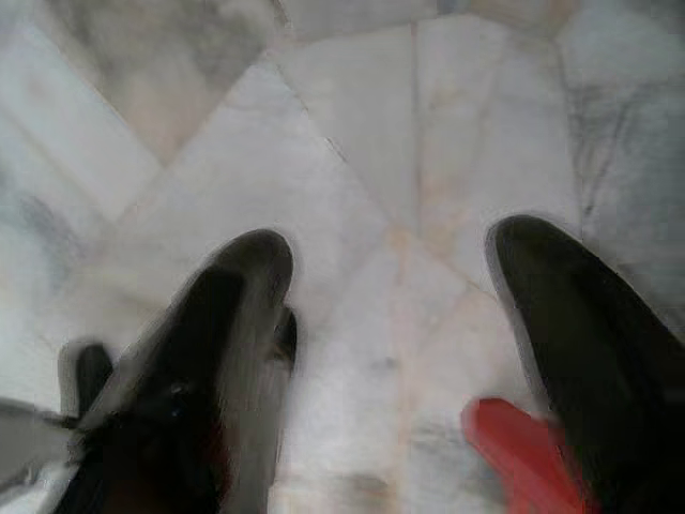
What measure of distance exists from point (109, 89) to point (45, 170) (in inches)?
6.05

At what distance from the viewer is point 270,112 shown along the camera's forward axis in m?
0.66

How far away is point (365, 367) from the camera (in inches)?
25.50

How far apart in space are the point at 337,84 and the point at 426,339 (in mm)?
414

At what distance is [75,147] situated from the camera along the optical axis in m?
0.65

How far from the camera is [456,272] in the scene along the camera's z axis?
663 millimetres

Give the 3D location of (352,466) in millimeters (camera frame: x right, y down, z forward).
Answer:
(13, 315, 640)

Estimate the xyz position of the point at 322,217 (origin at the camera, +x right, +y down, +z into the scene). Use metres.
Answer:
(-0.031, -0.052, 0.657)

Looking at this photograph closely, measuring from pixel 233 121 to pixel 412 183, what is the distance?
0.944 feet

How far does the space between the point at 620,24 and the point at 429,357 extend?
2.103ft

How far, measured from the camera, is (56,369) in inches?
24.50

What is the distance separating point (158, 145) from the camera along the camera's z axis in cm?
65.1

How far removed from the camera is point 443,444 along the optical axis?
0.65 m

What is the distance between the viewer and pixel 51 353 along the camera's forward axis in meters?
0.62

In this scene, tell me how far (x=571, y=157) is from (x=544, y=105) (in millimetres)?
94

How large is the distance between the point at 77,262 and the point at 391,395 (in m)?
0.50

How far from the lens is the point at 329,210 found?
0.66 m

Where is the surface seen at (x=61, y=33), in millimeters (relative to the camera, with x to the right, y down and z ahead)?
(-427, -331, 656)
